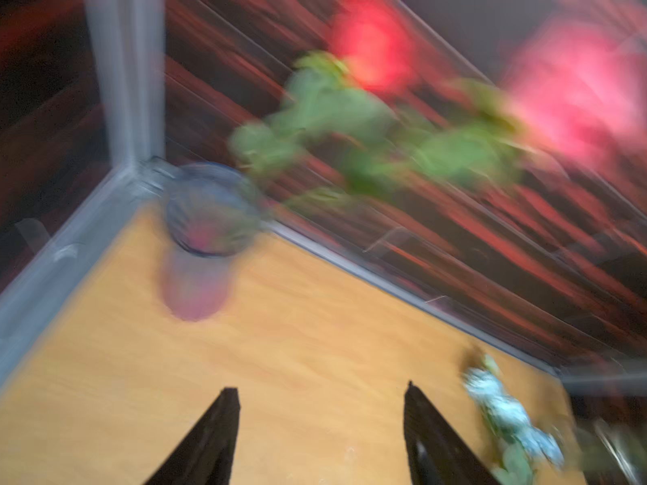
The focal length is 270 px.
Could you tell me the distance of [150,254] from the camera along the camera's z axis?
415 mm

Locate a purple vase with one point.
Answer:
[207,219]

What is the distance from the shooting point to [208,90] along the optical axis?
13.40 inches

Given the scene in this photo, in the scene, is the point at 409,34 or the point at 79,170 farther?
the point at 79,170

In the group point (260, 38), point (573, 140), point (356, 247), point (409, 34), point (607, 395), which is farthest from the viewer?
point (607, 395)

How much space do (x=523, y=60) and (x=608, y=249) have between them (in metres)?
0.33

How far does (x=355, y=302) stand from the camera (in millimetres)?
565

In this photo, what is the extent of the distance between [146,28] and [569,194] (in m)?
0.54

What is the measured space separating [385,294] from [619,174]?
39.9cm

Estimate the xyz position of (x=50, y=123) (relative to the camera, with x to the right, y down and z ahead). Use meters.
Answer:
(-0.315, -0.128, 0.304)

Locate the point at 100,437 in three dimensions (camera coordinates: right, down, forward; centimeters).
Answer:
(-25.9, 21.2, 30.4)

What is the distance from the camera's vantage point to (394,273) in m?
0.57

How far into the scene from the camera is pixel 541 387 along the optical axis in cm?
74.3

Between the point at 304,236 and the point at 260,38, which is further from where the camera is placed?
the point at 304,236

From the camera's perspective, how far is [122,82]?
1.108ft

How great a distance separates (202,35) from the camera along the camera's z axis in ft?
0.96

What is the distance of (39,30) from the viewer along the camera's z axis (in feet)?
0.82

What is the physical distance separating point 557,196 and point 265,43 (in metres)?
0.40
